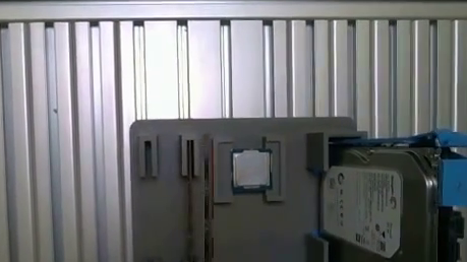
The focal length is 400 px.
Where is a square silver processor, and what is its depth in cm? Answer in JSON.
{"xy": [251, 164], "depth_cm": 35.0}
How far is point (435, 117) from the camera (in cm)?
38.0
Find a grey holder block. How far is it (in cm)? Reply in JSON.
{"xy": [316, 253], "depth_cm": 34.7}
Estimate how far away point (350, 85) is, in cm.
37.3
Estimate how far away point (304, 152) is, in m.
0.363
